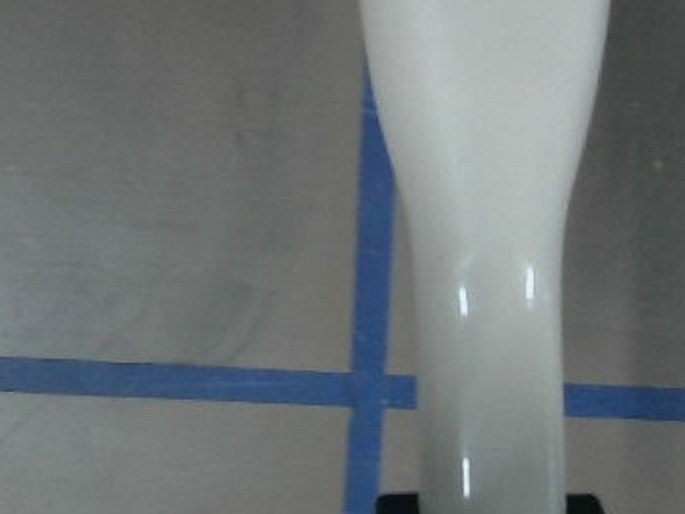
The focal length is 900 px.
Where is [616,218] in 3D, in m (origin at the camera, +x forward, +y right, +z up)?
(0.239, 0.074, 0.010)

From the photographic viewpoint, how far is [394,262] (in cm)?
24.3

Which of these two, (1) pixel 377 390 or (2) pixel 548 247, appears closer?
(2) pixel 548 247

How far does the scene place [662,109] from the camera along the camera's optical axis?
0.760ft

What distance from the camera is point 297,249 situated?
0.243 m

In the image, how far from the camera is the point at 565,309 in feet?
0.805

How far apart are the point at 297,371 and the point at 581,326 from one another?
0.261ft

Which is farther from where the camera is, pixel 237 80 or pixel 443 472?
pixel 237 80

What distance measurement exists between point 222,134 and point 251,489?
10.0 centimetres

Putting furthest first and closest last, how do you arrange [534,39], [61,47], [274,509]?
1. [274,509]
2. [61,47]
3. [534,39]

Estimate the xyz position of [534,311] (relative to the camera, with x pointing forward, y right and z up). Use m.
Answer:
(0.135, 0.029, -0.008)

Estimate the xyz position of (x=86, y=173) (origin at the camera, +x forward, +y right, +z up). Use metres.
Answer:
(0.239, -0.066, 0.022)

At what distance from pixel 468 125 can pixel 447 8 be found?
0.017 m

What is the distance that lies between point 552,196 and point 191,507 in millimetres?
166

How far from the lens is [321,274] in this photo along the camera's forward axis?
24.4 centimetres

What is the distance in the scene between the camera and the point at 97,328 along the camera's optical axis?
249 mm

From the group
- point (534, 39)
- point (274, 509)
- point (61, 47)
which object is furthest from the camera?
point (274, 509)

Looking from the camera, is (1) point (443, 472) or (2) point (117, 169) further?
(2) point (117, 169)

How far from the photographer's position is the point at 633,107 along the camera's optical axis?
0.232 metres

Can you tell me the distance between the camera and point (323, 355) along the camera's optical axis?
0.819 feet

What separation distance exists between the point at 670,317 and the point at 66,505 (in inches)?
6.95

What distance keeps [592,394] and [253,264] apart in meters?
0.102

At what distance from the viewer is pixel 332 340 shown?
0.248m
